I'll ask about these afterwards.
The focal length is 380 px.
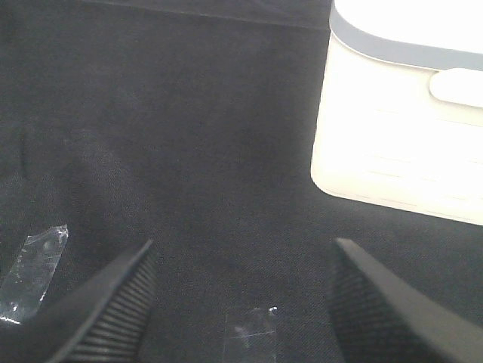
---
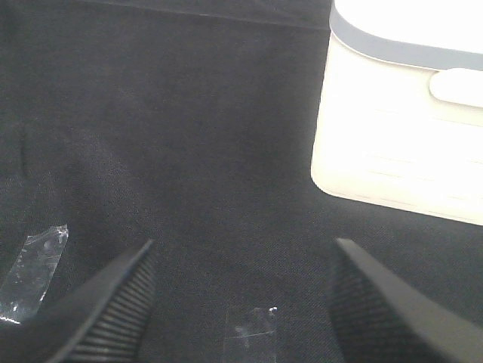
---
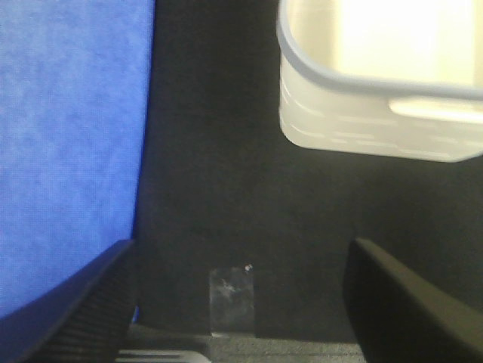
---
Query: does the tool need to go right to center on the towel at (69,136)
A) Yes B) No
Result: B) No
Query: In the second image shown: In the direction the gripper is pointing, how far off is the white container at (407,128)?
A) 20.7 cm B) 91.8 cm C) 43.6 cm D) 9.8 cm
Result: A) 20.7 cm
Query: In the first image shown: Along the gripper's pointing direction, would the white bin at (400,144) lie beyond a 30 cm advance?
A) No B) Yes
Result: A) No
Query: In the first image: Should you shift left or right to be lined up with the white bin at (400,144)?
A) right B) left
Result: A) right
